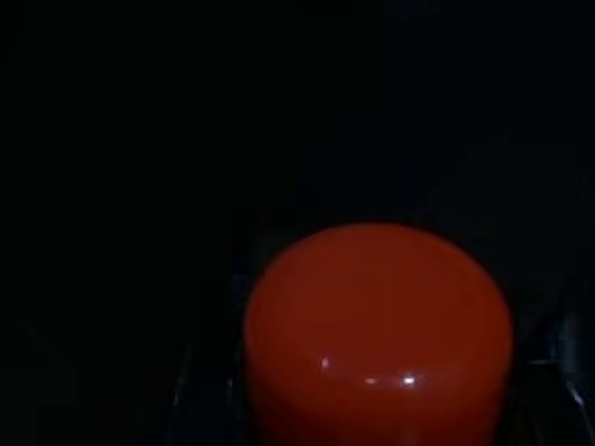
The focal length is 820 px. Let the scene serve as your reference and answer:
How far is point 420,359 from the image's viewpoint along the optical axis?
0.225ft

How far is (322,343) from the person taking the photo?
0.069 metres

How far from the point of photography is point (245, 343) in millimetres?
74

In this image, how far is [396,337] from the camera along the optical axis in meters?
0.070

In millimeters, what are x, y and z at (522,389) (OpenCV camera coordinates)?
(24, 18, 85)

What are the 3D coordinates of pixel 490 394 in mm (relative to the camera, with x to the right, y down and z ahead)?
(17, 15, 71)

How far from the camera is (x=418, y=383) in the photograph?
6.8 cm

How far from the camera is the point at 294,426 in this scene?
0.071 meters

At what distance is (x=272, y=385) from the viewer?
0.230 ft

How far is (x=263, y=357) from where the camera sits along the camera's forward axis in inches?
2.78

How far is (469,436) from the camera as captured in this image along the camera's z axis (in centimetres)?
7.1

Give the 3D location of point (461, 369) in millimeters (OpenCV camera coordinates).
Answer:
(14, 13, 69)
